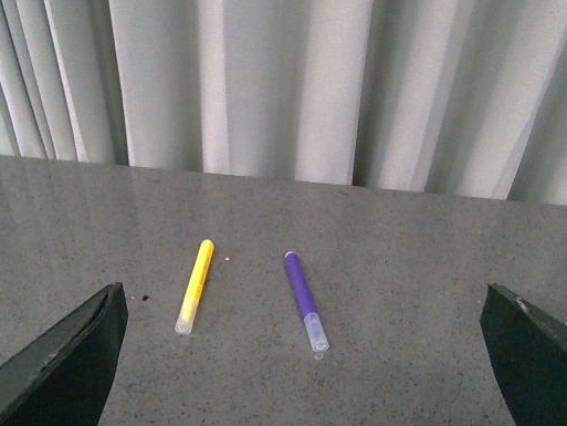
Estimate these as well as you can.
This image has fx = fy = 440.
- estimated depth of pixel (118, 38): 56.6 cm
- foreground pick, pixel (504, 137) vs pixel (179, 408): pixel (179, 408)
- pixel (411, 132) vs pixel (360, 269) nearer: pixel (360, 269)
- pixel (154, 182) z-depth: 65.3 cm
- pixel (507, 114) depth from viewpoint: 61.2 cm
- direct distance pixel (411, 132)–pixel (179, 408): 46.9 cm
